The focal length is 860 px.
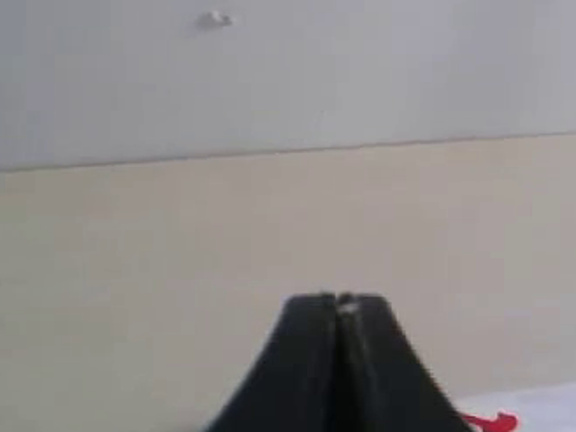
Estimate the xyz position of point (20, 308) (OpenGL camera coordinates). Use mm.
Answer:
(-163, -55, -548)

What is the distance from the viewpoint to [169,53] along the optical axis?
0.58 metres

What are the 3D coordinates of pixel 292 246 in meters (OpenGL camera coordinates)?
(0.003, -0.021, -0.610)

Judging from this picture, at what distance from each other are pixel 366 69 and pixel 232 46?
0.348 ft

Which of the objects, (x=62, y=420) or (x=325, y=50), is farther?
(x=325, y=50)

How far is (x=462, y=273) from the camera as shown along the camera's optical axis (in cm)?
61.4

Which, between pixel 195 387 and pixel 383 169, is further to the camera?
pixel 383 169

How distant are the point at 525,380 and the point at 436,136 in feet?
0.75

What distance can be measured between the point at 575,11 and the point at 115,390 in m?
0.42

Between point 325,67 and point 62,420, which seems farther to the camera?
point 325,67

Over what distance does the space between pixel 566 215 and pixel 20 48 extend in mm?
418

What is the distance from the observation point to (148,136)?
63.3 centimetres

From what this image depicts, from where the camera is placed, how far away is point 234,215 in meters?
0.62

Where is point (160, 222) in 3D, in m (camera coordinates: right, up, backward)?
(-0.088, -0.004, -0.609)

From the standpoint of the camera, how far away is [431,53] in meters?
0.64

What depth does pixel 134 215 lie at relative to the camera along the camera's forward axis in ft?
2.00

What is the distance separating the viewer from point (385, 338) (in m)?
0.10

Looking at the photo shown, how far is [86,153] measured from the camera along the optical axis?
24.80 inches

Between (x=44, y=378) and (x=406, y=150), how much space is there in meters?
0.33

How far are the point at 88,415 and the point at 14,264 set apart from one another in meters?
0.12

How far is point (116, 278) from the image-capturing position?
0.57 metres
